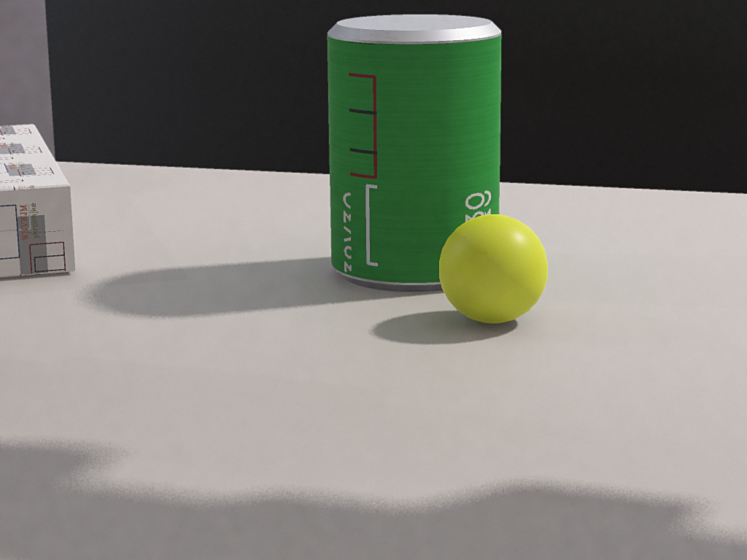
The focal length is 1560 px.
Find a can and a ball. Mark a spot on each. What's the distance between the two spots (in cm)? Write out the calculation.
Can: pixel (410, 142), depth ≈ 64.1 cm
Ball: pixel (493, 268), depth ≈ 59.2 cm
Difference in the image plane ≈ 6.0 cm
Depth difference = 64.1 - 59.2 = 4.9 cm
Total distance = sqrt(difference in the image plane^2 + depth difference^2) = sqrt(6.0^2 + 4.9^2) = 7.7 cm
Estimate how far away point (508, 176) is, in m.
1.214
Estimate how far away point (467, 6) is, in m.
1.188
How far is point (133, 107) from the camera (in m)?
1.286
